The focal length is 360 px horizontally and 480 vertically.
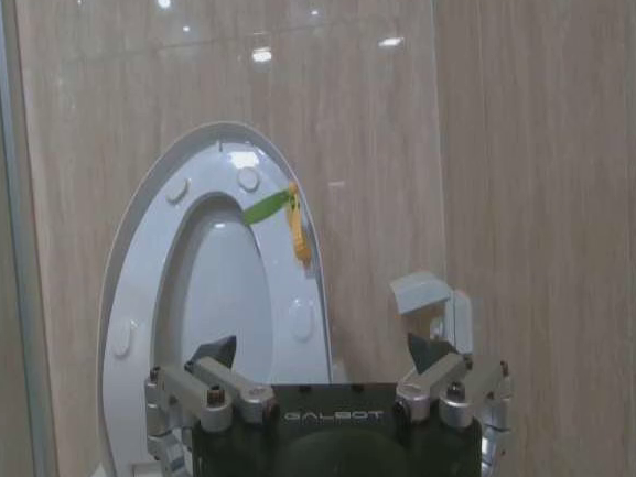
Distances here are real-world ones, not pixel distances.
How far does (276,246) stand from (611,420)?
0.455 metres

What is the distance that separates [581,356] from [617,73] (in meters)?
0.237

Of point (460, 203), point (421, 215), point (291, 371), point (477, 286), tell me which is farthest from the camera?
point (421, 215)

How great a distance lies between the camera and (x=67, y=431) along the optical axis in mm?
910

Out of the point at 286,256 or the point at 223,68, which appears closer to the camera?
the point at 286,256

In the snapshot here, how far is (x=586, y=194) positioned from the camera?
0.401 meters

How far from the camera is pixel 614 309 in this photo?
0.372 m

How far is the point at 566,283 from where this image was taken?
0.446 meters

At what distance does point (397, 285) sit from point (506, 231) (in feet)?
0.871

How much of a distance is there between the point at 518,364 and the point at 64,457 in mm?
1071

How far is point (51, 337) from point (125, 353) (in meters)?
0.523

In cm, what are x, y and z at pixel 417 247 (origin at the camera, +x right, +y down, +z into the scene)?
(24.7, 1.5, 89.1)

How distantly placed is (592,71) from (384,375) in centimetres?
65.5

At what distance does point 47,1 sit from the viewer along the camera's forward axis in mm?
907

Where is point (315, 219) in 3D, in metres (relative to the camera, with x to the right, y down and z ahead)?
(-0.005, -0.037, 0.904)

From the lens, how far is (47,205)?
921mm

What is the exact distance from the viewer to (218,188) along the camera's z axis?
0.632 metres

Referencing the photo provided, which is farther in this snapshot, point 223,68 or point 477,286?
point 223,68

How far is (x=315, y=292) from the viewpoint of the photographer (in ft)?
1.843

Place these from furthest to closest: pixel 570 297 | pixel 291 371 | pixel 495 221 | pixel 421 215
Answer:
pixel 421 215, pixel 495 221, pixel 291 371, pixel 570 297

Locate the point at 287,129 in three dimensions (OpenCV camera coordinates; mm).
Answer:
(-77, -209, 904)

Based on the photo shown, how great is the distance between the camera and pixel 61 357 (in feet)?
3.004

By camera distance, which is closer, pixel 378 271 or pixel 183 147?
pixel 183 147
